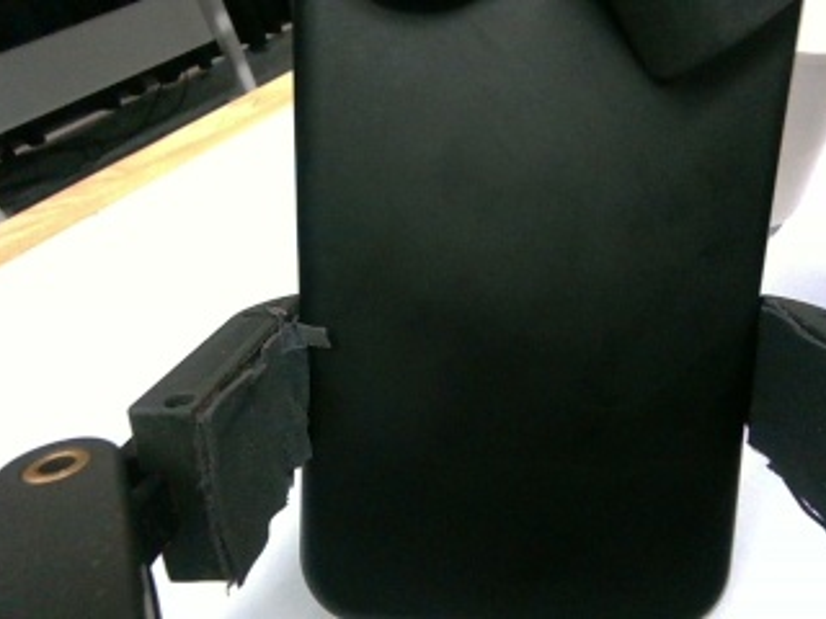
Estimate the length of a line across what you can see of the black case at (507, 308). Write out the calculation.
Physical size ≈ 7.1 cm
Opposite edges: (303, 308), (757, 308)
Size in pixels = 757 - 303 = 454 px
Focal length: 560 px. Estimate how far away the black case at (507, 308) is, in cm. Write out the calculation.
Distance = focal length · physical size / size in pixels = 560 · 7.1 / 454 = 8.8 cm
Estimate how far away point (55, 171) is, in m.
1.643
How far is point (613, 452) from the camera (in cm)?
8.9
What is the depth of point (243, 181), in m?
0.359
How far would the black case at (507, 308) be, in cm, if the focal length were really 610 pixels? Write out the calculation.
Distance = focal length · physical size / size in pixels = 610 · 7.1 / 454 = 9.5 cm
